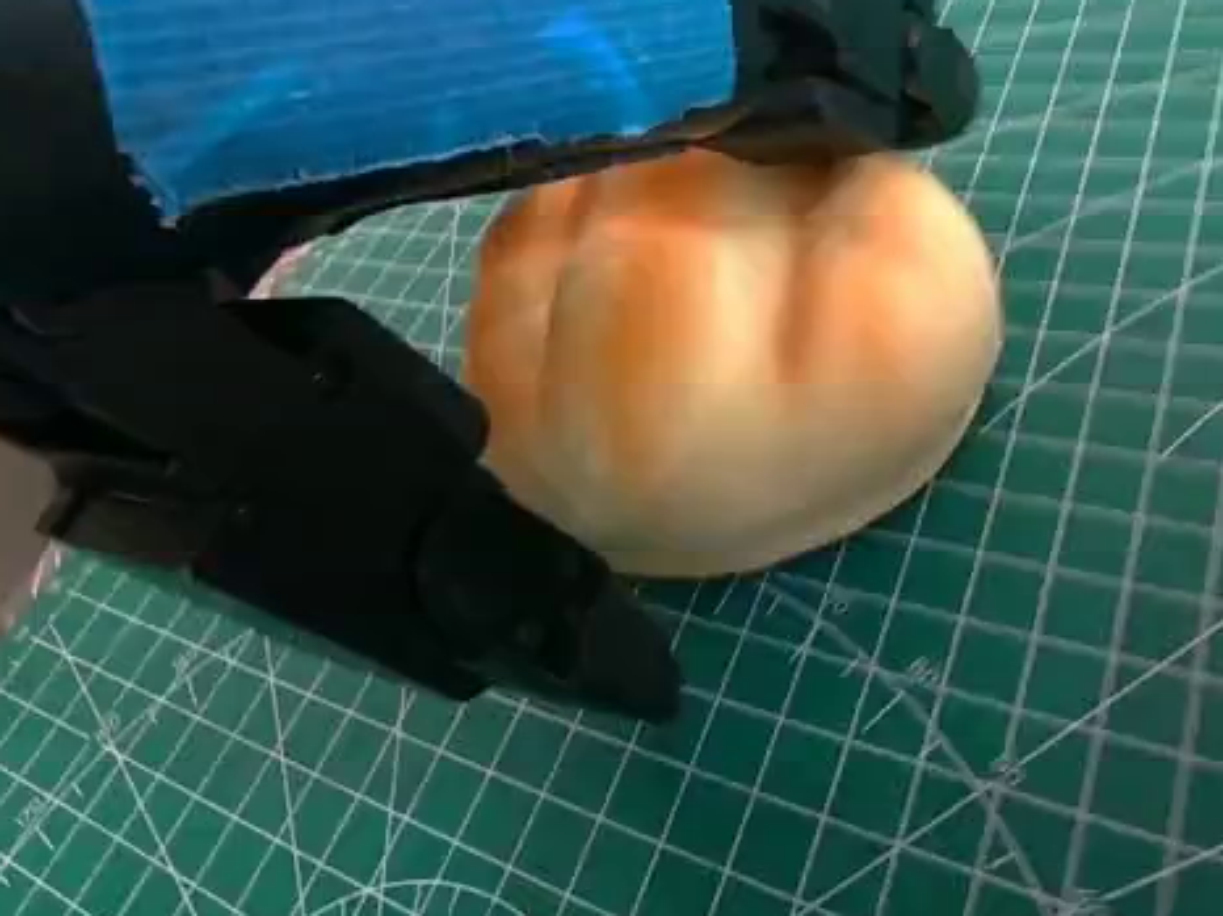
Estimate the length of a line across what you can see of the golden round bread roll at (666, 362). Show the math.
Physical size ≈ 6.9 cm
Endpoints: (466, 357), (990, 372)
Apparent size = √((990 − 466)² + (372 − 357)²) = 524 px
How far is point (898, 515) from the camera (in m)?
0.145
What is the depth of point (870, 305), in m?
0.122
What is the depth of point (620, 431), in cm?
12.1
